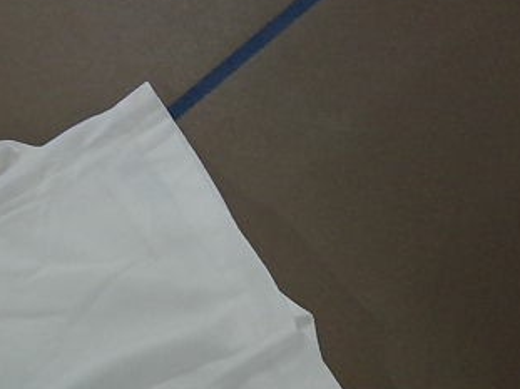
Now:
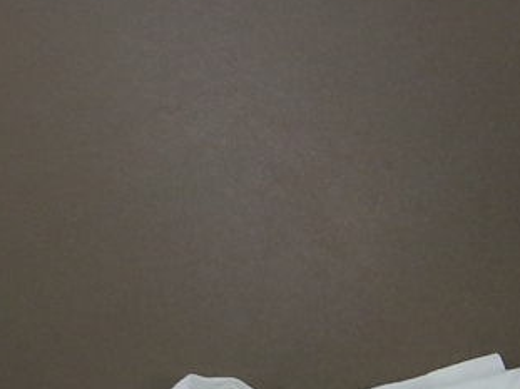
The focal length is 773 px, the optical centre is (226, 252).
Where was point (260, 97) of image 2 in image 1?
out of view
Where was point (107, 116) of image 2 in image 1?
out of view
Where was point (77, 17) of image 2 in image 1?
out of view
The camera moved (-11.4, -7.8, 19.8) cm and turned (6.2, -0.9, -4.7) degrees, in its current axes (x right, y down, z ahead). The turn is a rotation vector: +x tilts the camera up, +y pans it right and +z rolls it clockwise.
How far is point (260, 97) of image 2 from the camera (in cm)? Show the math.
Match in image 1: out of view, so can't triangulate
Depth ≈ 32.2 cm
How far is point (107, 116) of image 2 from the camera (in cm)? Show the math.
Match in image 1: out of view, so can't triangulate
Depth ≈ 32.9 cm
